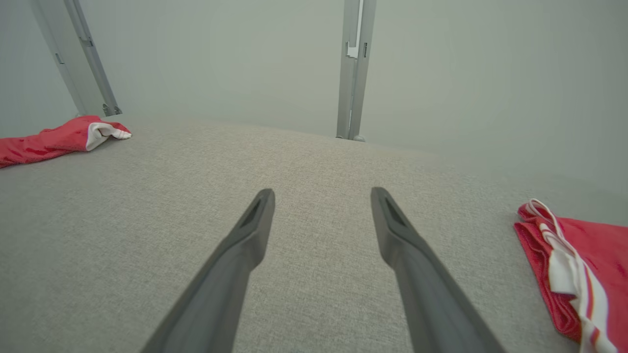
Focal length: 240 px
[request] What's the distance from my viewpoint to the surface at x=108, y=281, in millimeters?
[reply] 197 millimeters.
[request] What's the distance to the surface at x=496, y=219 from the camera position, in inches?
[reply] 10.5 inches.
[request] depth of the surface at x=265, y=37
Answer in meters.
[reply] 0.630 meters.
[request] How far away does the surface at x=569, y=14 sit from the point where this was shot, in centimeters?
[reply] 43.9 centimeters.
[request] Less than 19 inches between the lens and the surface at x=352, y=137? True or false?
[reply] False.
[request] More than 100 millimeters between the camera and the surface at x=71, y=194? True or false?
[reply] True.
